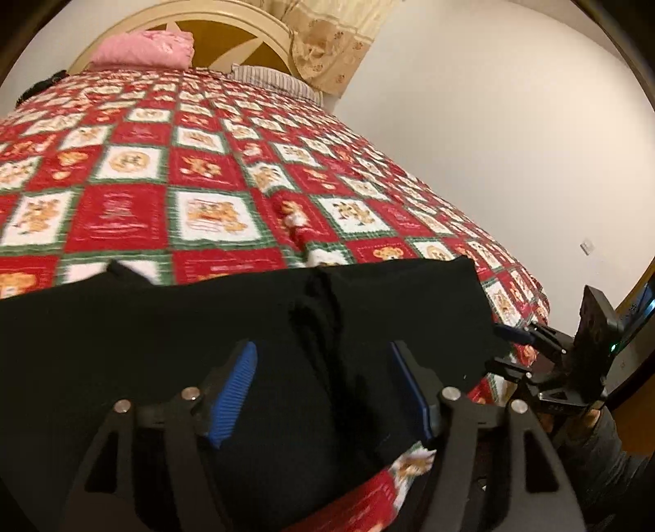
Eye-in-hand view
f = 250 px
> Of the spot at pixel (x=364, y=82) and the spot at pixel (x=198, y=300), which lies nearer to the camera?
The spot at pixel (x=198, y=300).
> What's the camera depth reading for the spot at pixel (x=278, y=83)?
103.5 centimeters.
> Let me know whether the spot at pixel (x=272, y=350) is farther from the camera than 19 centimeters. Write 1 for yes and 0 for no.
0
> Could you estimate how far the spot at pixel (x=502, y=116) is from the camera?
100.5 centimeters.
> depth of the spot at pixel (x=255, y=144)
35.2 centimeters.
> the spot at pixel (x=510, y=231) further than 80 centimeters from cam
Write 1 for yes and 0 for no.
1
